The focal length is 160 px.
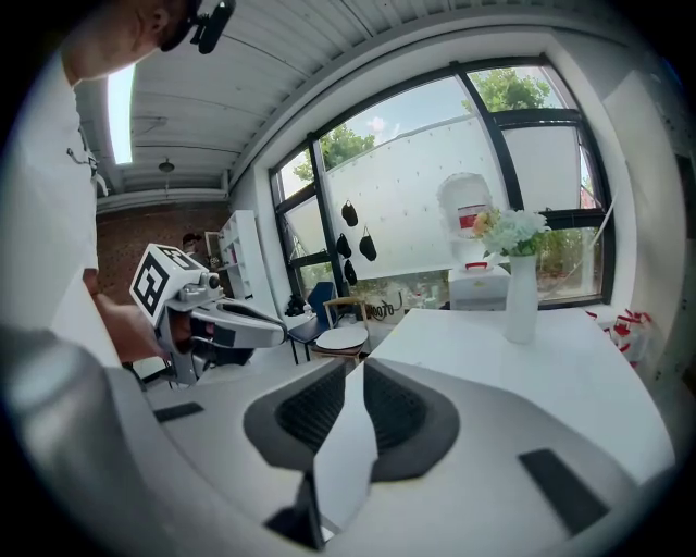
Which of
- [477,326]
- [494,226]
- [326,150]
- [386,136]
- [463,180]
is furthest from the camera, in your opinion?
[326,150]

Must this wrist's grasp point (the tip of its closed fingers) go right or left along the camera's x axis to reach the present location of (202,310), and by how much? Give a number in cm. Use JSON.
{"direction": "left", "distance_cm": 16.7}

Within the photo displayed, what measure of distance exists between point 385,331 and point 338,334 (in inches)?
15.93

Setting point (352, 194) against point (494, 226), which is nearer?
point (494, 226)

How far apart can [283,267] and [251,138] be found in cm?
192.2

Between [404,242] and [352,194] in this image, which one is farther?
[352,194]

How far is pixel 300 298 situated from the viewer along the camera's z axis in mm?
2270

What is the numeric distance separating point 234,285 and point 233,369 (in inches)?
55.83

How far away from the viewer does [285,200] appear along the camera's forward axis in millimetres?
2088

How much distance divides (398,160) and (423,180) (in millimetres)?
303

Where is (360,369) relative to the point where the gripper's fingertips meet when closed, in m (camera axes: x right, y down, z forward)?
(0.030, 0.203, 0.306)

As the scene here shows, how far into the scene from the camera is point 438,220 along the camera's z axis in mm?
1231

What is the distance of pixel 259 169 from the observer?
1.99 meters

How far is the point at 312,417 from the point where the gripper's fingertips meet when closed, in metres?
0.04

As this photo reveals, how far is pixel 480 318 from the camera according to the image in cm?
50.2

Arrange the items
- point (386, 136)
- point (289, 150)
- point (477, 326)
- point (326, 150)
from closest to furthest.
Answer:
point (477, 326), point (386, 136), point (326, 150), point (289, 150)

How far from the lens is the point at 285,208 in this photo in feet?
7.00

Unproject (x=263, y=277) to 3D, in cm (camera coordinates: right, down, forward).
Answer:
(-117.3, 2.5, 201.9)

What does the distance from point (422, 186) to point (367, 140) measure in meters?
0.77

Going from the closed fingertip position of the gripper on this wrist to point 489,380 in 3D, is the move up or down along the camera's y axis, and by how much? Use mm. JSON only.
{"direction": "down", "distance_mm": 173}

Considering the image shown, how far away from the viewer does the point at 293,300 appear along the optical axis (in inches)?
88.47

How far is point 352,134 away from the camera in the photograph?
4.708 feet

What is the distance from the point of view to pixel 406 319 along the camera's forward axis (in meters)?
0.65

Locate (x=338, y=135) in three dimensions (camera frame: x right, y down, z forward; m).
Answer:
(-0.152, -1.602, 1.524)

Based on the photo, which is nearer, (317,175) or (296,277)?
(317,175)

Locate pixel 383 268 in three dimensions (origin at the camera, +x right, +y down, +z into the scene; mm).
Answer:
(310, -78, 1601)

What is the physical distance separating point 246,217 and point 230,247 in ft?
2.15
